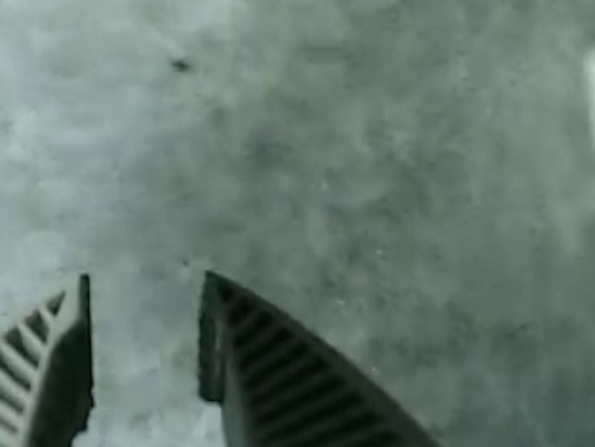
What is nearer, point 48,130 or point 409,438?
point 409,438

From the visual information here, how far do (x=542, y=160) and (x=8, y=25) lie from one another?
98 millimetres

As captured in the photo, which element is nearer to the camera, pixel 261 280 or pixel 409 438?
pixel 409 438

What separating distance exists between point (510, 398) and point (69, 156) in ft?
0.285

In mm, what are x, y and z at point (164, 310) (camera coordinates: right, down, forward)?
(-23, 16, 152)

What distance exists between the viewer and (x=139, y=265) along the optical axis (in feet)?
0.497

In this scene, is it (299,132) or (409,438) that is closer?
(409,438)

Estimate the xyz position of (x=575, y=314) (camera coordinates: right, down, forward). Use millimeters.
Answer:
(46, 15, 155)

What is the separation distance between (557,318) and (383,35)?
57mm

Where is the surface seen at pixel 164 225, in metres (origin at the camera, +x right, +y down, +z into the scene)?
(-0.024, 0.000, 0.152)

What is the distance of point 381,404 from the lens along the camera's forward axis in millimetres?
98

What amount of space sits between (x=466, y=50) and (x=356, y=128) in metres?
0.024

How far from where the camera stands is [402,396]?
0.502 ft

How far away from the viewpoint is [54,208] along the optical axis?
15.1 cm

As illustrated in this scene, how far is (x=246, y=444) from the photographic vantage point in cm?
9.4

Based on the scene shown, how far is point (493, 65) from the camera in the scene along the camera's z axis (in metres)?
0.155

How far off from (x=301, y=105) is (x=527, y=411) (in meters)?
0.064

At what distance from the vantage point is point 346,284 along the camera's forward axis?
0.153m

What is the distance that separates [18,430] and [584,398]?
0.100 m

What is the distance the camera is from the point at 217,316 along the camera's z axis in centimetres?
10.8

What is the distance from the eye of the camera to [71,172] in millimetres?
151
